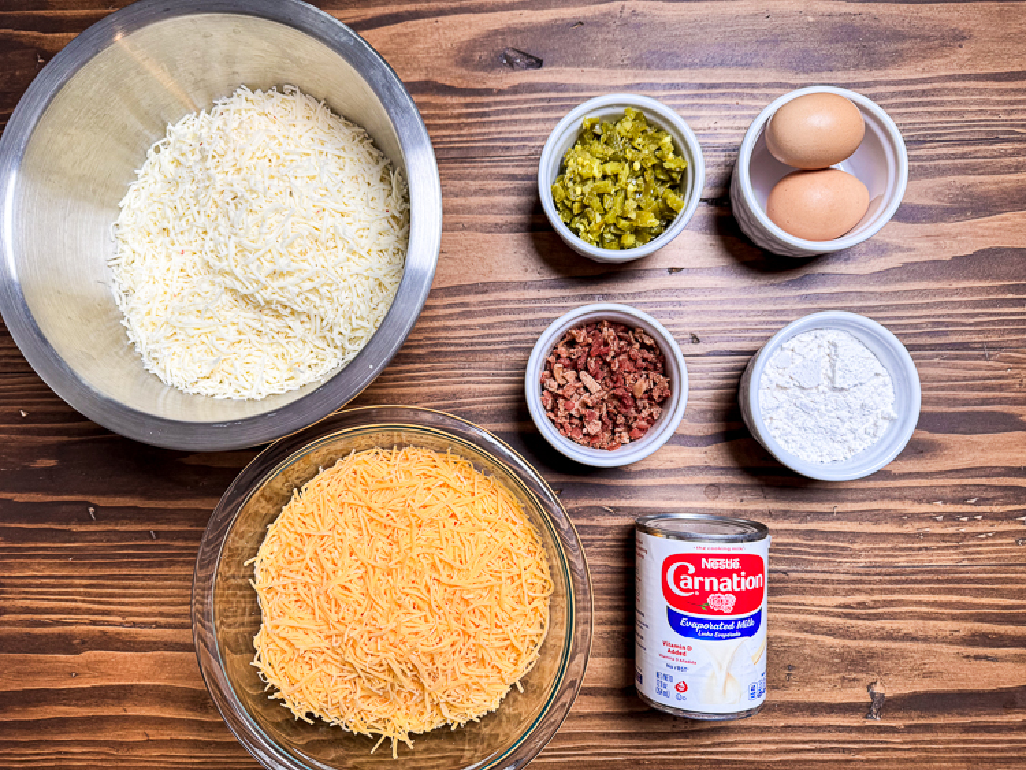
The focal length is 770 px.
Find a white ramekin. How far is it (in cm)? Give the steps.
Location: (889, 363)
Edges: (740, 402), (919, 391)
Size in pixels = √((919 - 740)² + (402 - 391)²) = 179 px
Physical size ≈ 9.4 cm
Distance from the camera = focal length × physical size / size in pixels = 770 × 9.4 / 179 = 40.4 cm
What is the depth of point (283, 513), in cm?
39.7
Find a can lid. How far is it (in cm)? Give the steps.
Location: (702, 527)
Edges: (636, 523), (768, 532)
Size in pixels = √((768 - 636)² + (532 - 523)²) = 132 px
Physical size ≈ 7.0 cm
Distance from the camera = focal length × physical size / size in pixels = 770 × 7.0 / 132 = 40.8 cm
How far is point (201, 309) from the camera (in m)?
0.38
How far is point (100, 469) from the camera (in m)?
0.44
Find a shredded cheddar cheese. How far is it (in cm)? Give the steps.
Location: (400, 595)
Edges: (260, 672), (528, 521)
Size in pixels = √((528 - 260)² + (672 - 521)²) = 308 px
Physical size ≈ 15.2 cm
Distance from the camera = focal length × physical size / size in pixels = 770 × 15.2 / 308 = 38.0 cm
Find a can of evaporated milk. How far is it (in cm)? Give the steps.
Location: (701, 614)
Edges: (698, 513), (703, 718)
Size in pixels = √((703 - 698)² + (718 - 513)²) = 205 px
Physical size ≈ 9.9 cm
Distance from the camera = focal length × physical size / size in pixels = 770 × 9.9 / 205 = 37.2 cm
